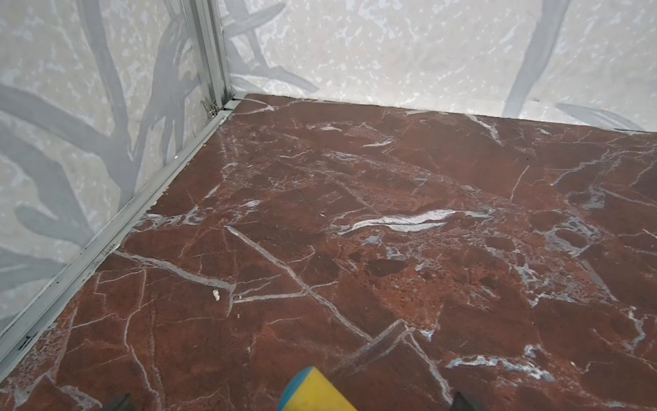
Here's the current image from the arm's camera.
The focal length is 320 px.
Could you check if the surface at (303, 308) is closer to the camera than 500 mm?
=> Yes.
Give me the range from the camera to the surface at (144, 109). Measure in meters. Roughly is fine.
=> 0.35 m.
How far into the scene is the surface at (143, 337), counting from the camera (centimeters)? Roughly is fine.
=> 18 cm.
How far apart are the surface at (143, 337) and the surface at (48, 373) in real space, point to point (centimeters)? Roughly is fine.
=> 5 cm.
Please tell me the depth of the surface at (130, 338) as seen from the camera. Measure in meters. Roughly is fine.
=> 0.18 m.
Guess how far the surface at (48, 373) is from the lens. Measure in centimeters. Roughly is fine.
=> 16 cm.
